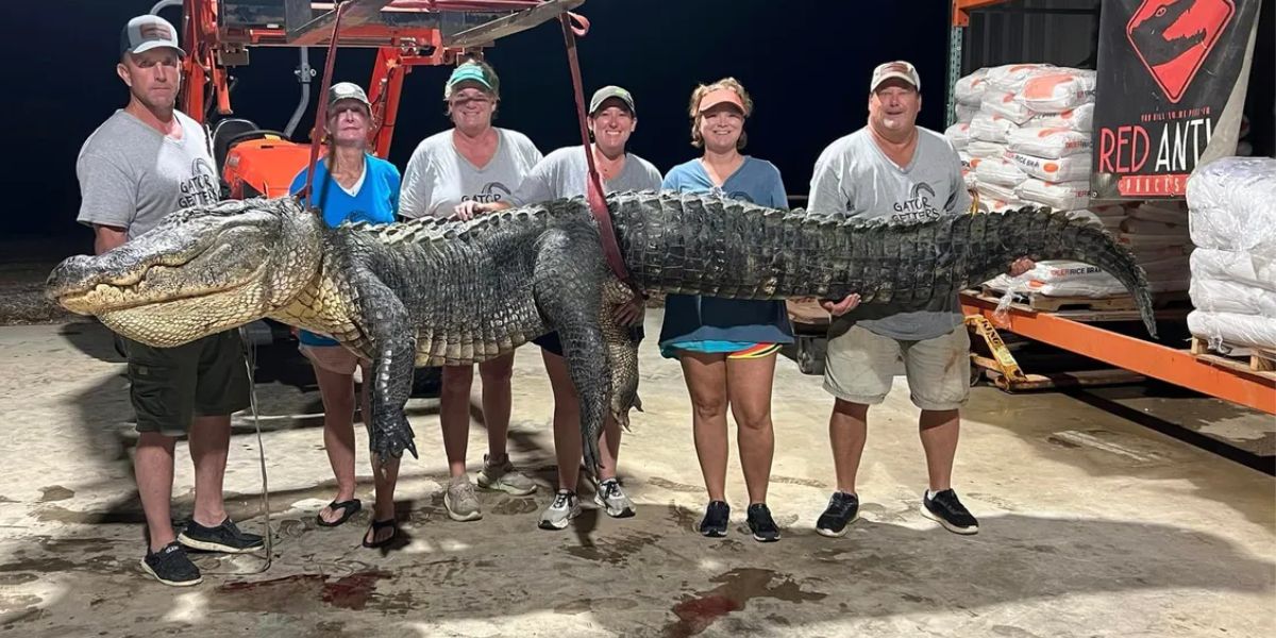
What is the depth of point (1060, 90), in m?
4.809
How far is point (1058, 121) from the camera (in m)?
4.746
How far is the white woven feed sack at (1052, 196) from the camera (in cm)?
484.4
